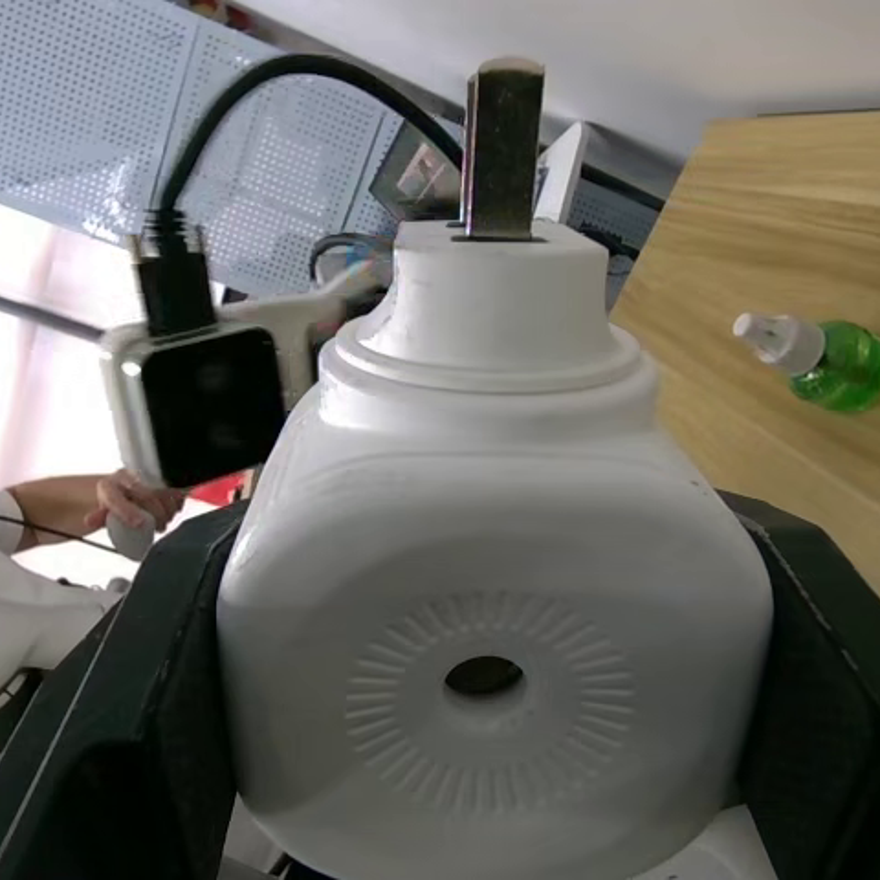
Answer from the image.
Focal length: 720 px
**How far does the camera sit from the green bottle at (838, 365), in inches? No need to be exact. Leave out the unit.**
14

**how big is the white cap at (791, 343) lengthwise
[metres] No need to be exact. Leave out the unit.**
0.04

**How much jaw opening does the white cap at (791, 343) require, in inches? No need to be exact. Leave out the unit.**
1

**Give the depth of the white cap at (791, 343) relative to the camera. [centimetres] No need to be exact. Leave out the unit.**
36

